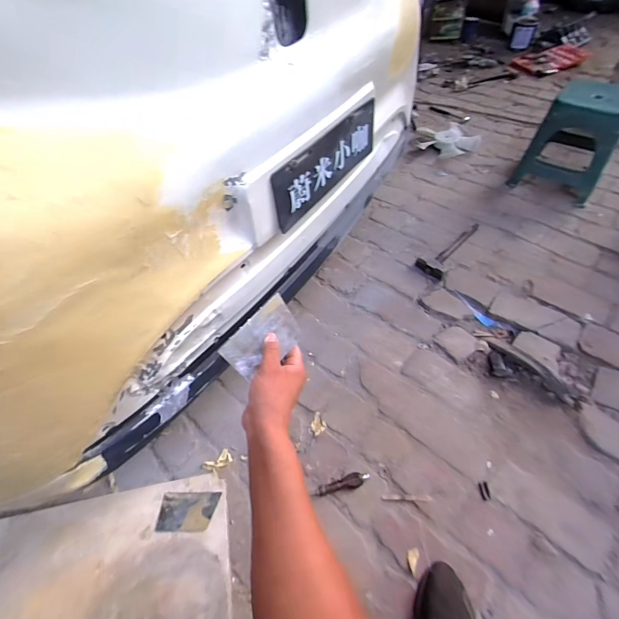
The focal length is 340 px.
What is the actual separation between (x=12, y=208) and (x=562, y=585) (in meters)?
1.088

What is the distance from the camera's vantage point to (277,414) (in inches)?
17.48

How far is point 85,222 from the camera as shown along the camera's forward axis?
1.237ft

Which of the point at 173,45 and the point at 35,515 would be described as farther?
the point at 35,515

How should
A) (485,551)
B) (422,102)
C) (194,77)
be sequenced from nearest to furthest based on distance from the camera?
(194,77), (485,551), (422,102)

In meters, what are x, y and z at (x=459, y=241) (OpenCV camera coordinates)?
(0.522, -0.238, 1.184)

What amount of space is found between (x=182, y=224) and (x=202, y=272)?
9.5 centimetres

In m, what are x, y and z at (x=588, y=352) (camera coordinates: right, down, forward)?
(0.823, 0.125, 1.018)

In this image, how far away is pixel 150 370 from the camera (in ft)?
1.850

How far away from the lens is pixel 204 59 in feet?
1.363

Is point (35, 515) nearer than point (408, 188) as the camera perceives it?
Yes

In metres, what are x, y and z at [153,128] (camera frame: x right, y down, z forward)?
(-0.183, -0.214, 0.397)

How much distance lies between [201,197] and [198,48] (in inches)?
6.83

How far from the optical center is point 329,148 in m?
0.645

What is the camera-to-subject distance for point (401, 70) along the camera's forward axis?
2.871ft

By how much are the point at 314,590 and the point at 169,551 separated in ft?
1.763

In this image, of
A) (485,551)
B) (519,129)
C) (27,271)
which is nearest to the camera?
(27,271)

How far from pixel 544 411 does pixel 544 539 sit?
1.012ft

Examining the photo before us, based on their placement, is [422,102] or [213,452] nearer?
[213,452]

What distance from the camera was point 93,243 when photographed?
1.270ft

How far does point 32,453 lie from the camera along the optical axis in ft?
1.575

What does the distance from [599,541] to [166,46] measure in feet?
3.808

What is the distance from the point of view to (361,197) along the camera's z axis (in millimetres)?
927
